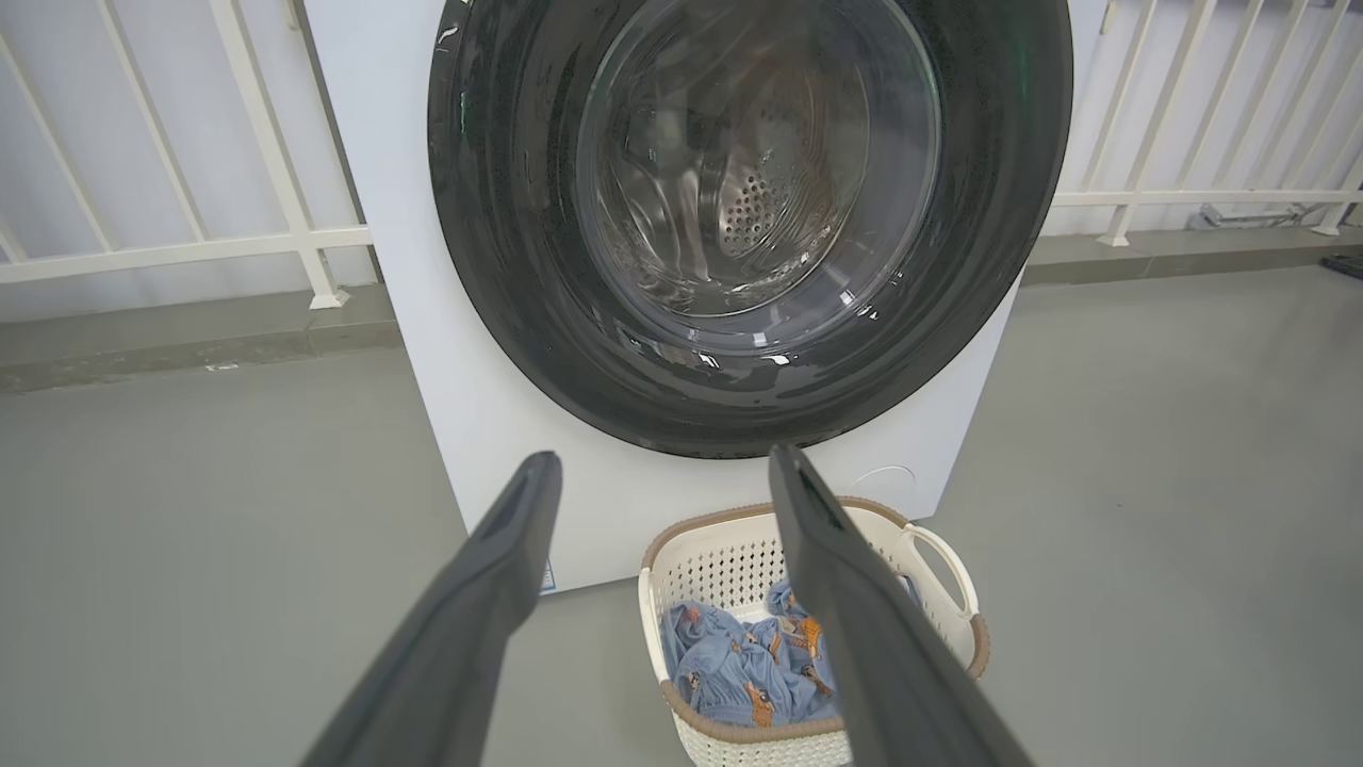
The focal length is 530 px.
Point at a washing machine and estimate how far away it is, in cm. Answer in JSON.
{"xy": [707, 193], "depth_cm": 44.2}
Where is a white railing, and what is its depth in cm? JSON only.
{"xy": [305, 238], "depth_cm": 110.2}
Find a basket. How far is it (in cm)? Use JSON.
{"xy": [711, 560], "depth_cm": 55.4}
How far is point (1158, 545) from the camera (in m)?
0.660
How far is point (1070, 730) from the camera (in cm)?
47.0
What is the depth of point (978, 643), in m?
0.419
